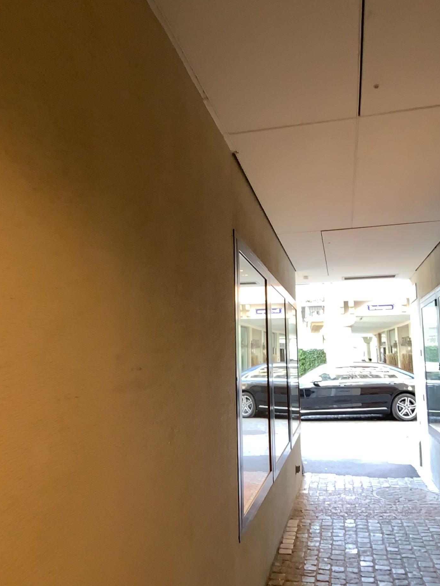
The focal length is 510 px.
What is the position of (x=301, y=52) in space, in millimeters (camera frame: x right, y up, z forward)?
(298, 877, 1870)

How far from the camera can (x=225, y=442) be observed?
2.35 meters

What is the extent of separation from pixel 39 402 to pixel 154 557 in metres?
0.77

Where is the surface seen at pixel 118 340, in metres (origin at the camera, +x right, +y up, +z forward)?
(-0.26, -0.12, 1.32)

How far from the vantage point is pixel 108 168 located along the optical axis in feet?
4.32

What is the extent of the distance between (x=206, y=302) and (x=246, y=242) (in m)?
1.20

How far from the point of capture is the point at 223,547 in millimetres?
2246

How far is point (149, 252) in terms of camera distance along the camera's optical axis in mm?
1562

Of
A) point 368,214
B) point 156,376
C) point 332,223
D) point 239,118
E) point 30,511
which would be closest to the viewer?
point 30,511

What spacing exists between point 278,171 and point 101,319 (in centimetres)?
208

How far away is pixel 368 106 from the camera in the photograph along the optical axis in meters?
2.29

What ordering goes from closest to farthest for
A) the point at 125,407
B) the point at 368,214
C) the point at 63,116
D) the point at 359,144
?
the point at 63,116 < the point at 125,407 < the point at 359,144 < the point at 368,214

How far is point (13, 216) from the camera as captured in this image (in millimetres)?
924

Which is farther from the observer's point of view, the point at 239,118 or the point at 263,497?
the point at 263,497

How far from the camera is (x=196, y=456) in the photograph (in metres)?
1.95

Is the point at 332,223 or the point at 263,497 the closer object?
the point at 263,497

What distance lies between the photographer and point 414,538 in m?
4.19

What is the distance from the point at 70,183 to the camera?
113 cm

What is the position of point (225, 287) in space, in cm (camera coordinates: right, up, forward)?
(3, 2, 249)

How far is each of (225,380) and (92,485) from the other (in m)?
1.31

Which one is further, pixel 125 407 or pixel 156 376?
pixel 156 376

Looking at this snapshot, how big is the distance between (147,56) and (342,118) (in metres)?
1.13

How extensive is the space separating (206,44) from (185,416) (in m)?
1.33
